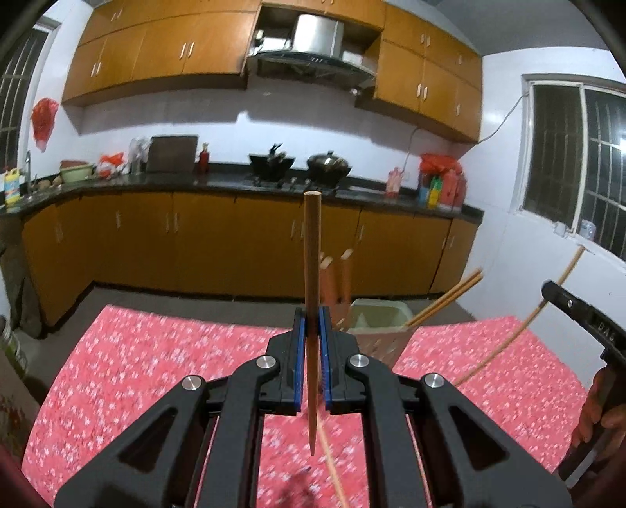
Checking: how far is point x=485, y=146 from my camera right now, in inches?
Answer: About 62.3 in.
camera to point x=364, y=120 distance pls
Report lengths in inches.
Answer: About 69.8 in.
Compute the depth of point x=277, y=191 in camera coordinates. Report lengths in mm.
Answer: About 1314 mm.
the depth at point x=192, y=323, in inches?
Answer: About 16.7 in.
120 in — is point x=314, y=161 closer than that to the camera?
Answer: Yep.
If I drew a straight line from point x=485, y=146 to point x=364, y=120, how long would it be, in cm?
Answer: About 113.9 cm.
